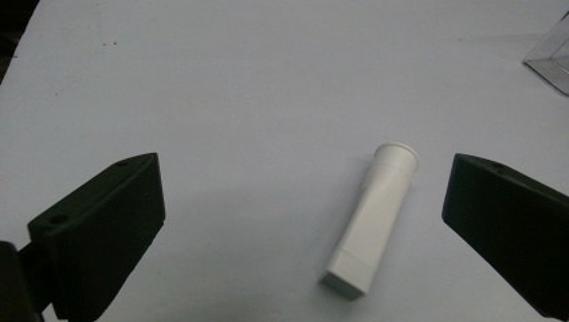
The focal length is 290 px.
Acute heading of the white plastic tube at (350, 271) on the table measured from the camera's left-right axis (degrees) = 60°
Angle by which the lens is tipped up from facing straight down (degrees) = 38°
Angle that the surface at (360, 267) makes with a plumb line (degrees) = 86°
